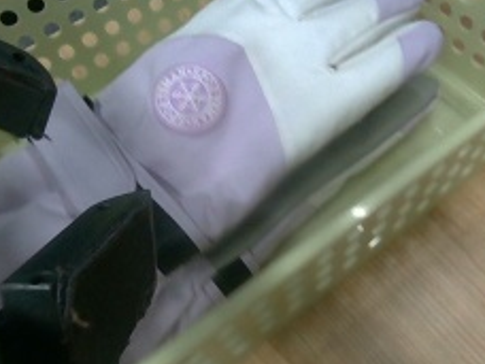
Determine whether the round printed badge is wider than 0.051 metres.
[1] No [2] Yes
[1] No
